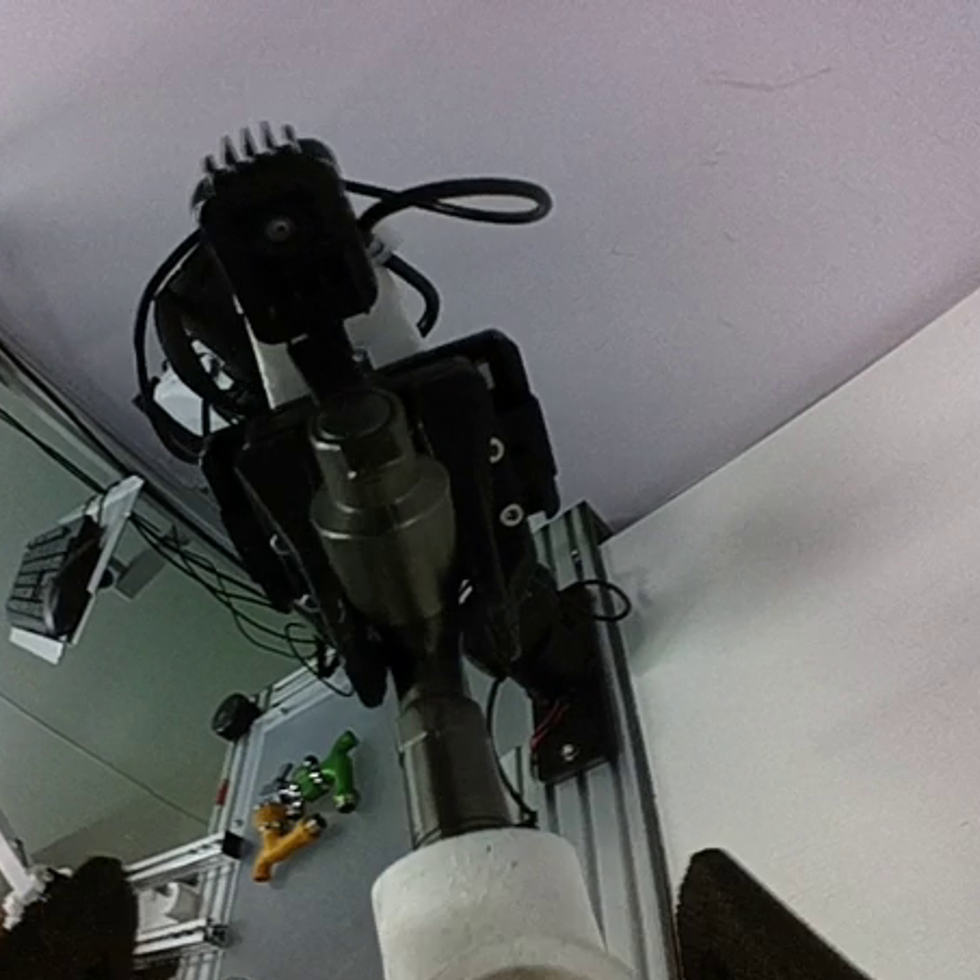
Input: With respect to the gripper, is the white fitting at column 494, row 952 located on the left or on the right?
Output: Right.
